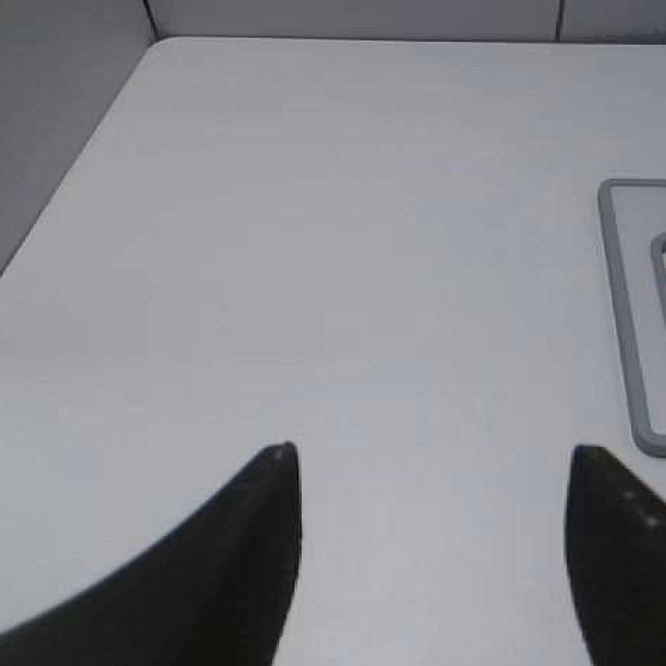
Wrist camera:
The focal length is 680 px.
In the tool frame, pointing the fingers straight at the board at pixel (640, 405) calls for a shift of 121 millimetres to the right and 112 millimetres down.
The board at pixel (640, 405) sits 295 millimetres from the gripper's fingertips.
